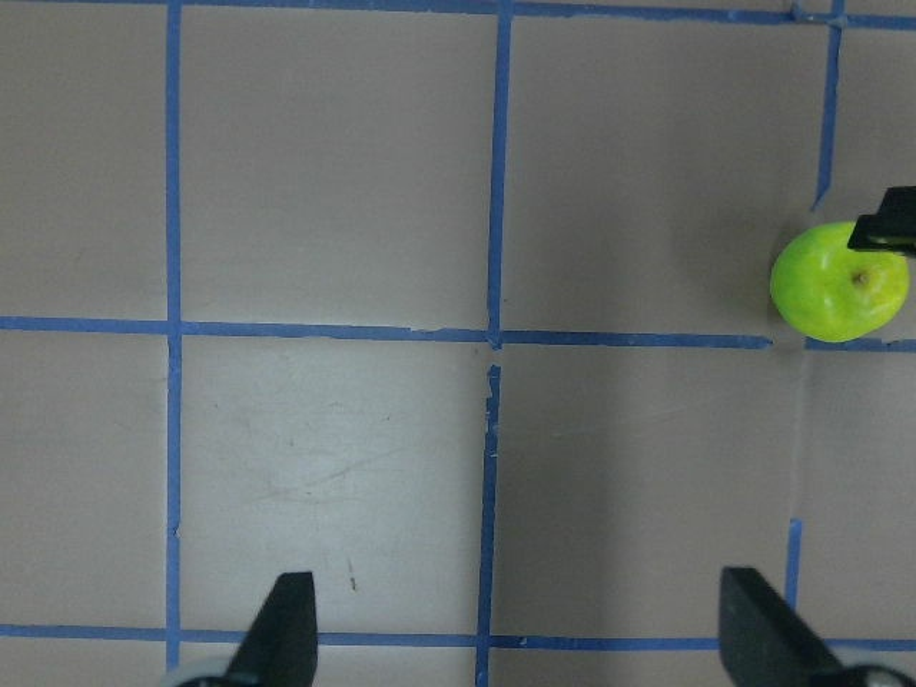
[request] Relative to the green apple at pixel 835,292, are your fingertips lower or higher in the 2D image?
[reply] The fingertips are lower in the 2D image.
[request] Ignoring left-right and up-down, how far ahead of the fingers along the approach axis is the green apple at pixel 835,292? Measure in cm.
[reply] That'd be 28.9 cm.
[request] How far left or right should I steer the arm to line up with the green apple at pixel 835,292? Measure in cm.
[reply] Something like 23.2 cm right.
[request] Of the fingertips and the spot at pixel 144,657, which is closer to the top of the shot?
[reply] The fingertips are closer to the top edge than the spot at pixel 144,657.
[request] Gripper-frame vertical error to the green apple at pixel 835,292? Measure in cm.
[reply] The gripper should go 6.1 cm up.
